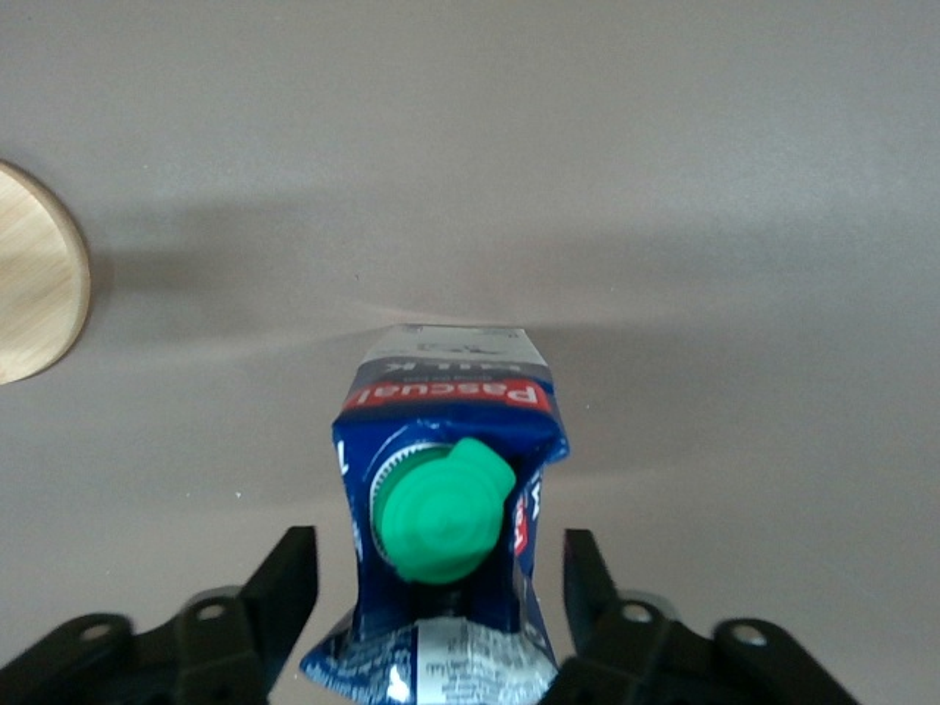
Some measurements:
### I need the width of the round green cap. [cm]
3.0

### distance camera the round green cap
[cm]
13.3

